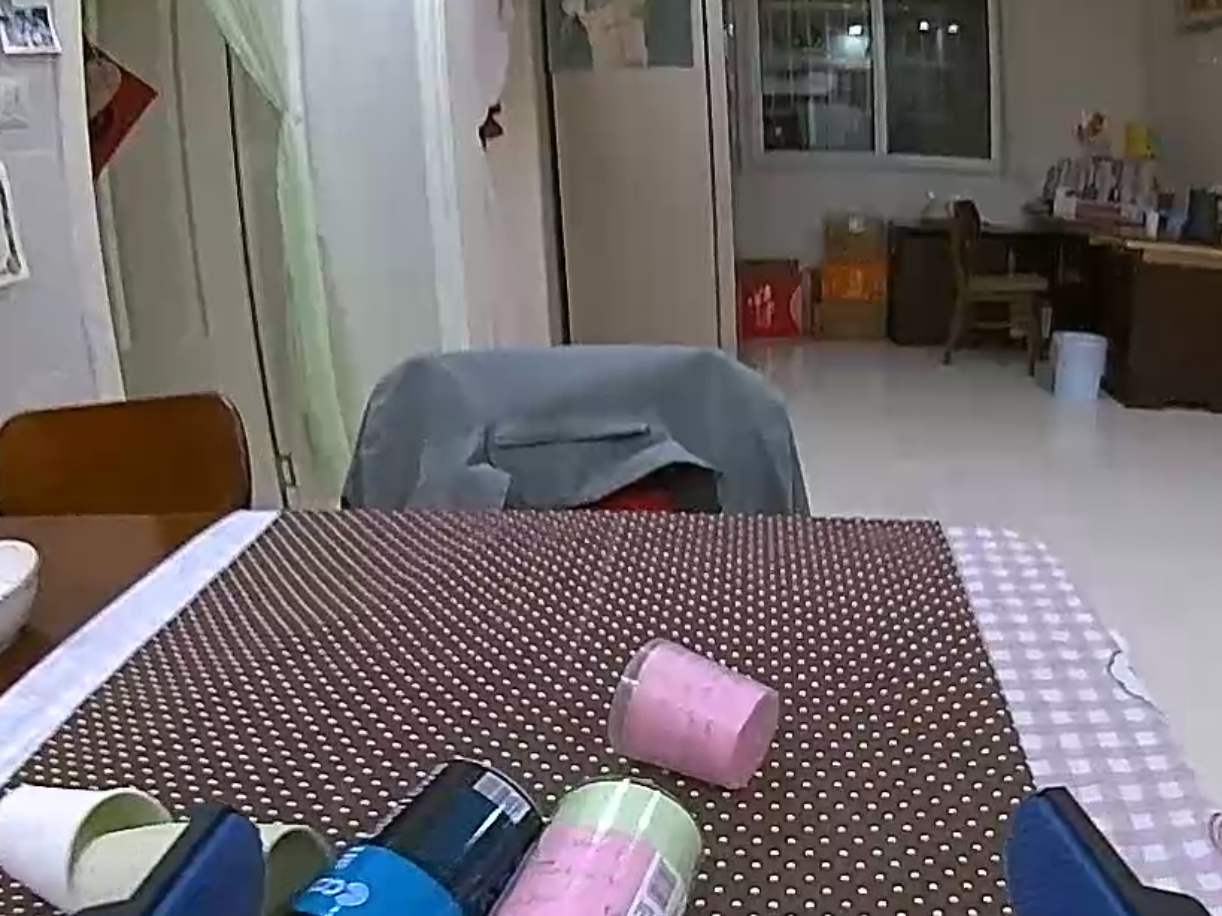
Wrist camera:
Move the blue cup seen at (x=409, y=892), not the camera: which way, horizontally, gets it centred in the image?
(A) right (B) left
A
To reach the blue cup seen at (x=409, y=892), which way would the small pink cup seen at (x=693, y=713) need to slide across the image, right or left?
(A) left (B) right
A
Which vertical direction in the frame gets the blue cup seen at (x=409, y=892) over to the small pink cup seen at (x=693, y=713)?
(A) up (B) down
A
